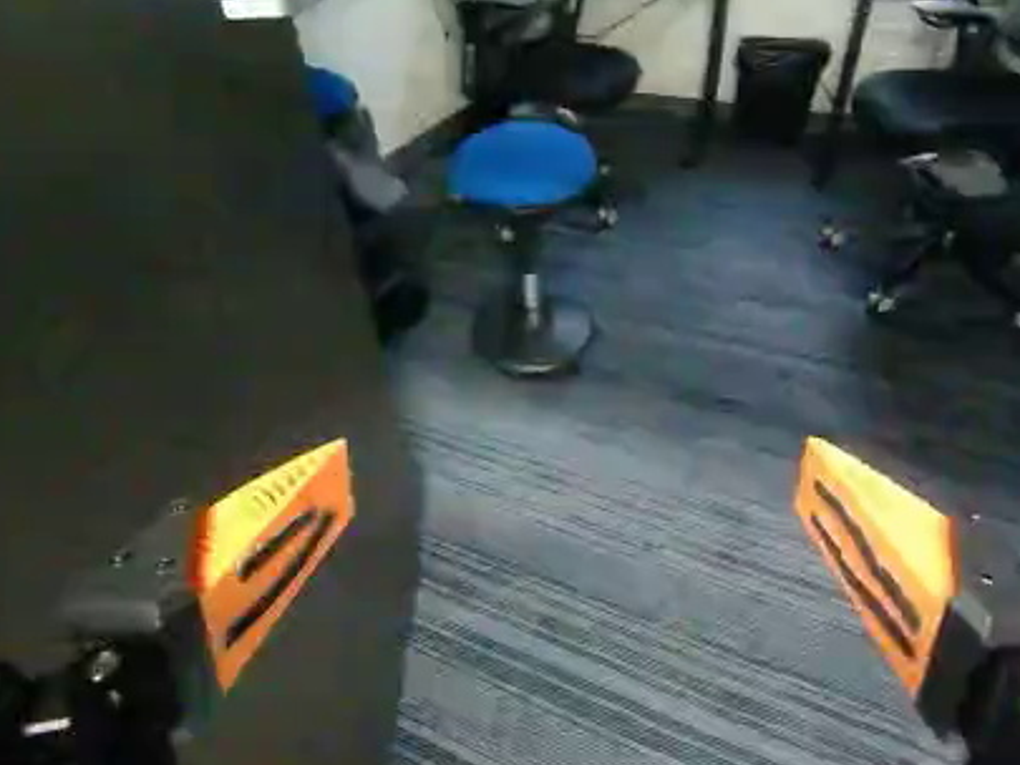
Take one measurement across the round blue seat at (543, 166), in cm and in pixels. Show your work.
Real span ≈ 31.2 cm
Opposite edges: (452, 166), (598, 166)
Apparent span = 598 − 452 = 146 px
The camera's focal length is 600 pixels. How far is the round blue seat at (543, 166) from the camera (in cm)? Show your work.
Distance = focal length × real span ÷ apparent span = 600 × 31.2 ÷ 146 = 128.2 cm
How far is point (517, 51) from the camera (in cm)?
205.3
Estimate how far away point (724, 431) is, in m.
1.399
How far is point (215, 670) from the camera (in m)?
0.120
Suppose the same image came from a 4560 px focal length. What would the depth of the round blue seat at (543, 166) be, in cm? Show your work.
Distance = focal length × real span ÷ apparent span = 4560 × 31.2 ÷ 146 = 974.5 cm
